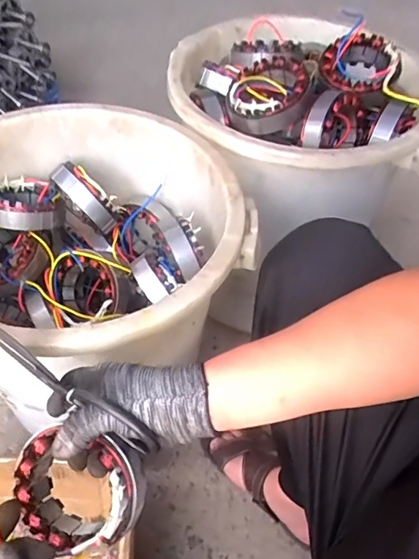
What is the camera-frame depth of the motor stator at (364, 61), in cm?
68.9
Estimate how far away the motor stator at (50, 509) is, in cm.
42.6
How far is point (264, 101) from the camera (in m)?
0.651
